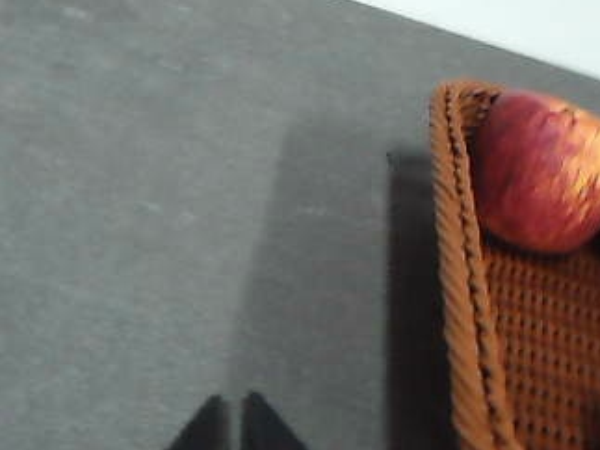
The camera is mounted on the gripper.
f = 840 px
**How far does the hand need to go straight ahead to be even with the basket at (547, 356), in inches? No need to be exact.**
8 inches

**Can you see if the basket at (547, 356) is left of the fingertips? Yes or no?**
No

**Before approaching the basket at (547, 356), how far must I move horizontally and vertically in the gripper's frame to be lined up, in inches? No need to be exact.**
Right by 5 inches, then down by 4 inches

